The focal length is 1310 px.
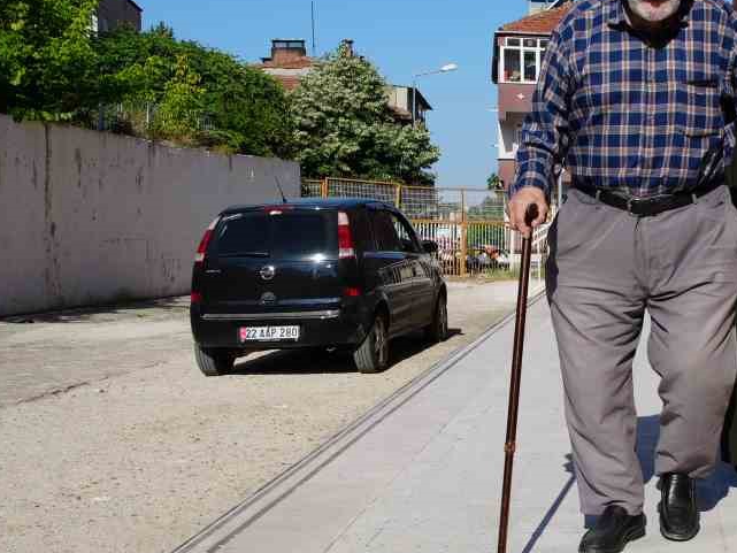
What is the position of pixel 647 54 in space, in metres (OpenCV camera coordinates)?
(0.92, -0.73, 4.26)

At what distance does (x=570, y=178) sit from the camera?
14.8ft

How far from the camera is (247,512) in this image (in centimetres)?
552

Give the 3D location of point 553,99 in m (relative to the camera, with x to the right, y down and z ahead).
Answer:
(0.62, -0.59, 4.36)

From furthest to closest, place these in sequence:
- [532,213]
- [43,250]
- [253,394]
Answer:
[43,250] > [253,394] > [532,213]

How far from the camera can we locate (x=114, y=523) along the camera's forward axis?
604cm

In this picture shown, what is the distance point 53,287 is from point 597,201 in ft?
58.0

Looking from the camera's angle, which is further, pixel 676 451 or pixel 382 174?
pixel 382 174

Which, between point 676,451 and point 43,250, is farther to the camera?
point 43,250

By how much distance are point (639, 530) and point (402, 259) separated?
28.8 feet

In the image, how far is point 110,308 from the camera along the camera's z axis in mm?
21927

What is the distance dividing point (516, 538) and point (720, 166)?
154 cm

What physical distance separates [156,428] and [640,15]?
5509 mm

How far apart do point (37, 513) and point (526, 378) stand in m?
4.00

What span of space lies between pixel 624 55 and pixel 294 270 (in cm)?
765

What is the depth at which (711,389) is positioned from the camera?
4.36 meters

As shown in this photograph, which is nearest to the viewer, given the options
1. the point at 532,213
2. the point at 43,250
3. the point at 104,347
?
the point at 532,213

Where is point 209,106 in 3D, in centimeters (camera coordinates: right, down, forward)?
(-708, -776, 6206)

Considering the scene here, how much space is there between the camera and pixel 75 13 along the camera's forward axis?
74.9 ft

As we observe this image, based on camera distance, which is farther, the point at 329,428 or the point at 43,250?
the point at 43,250

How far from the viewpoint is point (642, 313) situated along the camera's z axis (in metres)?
4.54

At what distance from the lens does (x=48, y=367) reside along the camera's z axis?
12781 millimetres

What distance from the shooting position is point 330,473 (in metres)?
6.29
